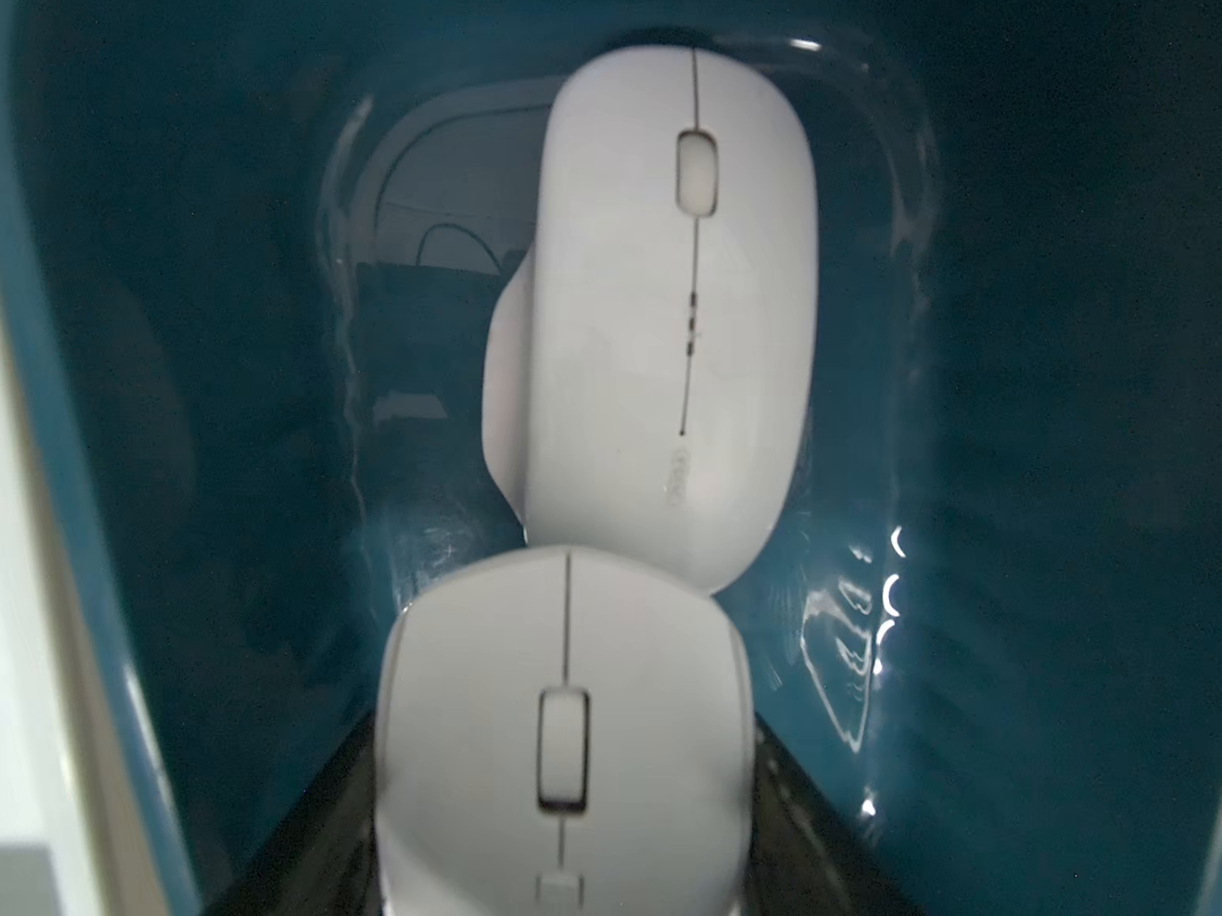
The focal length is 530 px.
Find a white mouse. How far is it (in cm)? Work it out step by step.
Pixel: (566, 719)
Opposite edges: (375, 731), (752, 731)
Apparent size = 752 - 375 = 377 px
True size ≈ 5.6 cm
Depth = focal length × true size / apparent size = 530 × 5.6 / 377 = 7.9 cm
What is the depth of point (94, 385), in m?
0.066
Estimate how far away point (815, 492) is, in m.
0.136
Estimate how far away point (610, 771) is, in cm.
7.7
